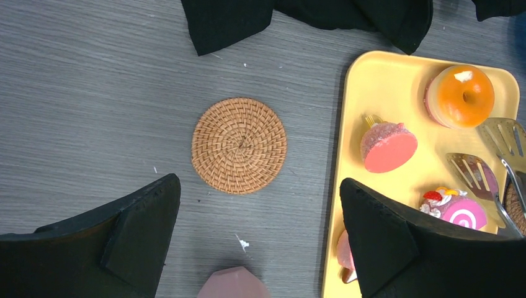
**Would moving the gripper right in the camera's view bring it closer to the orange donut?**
Yes

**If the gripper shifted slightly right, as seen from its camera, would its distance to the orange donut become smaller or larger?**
Smaller

